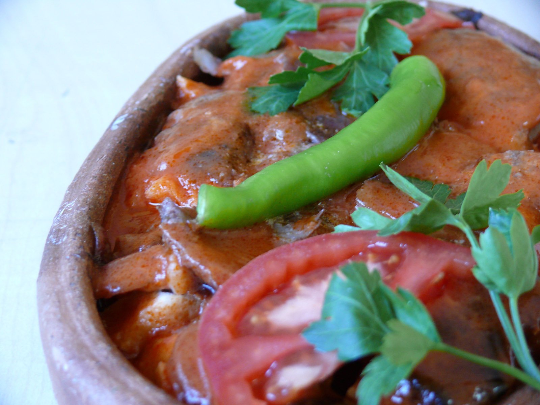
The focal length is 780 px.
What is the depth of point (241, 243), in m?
0.214
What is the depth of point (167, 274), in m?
0.207
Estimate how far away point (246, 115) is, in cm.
25.6
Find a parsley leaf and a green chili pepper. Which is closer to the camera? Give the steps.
Parsley leaf: pixel (443, 205), depth ≈ 19.2 cm
Green chili pepper: pixel (334, 153), depth ≈ 22.9 cm
Depths: 19.2 < 22.9
Closer: parsley leaf
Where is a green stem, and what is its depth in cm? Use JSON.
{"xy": [508, 328], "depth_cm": 17.3}
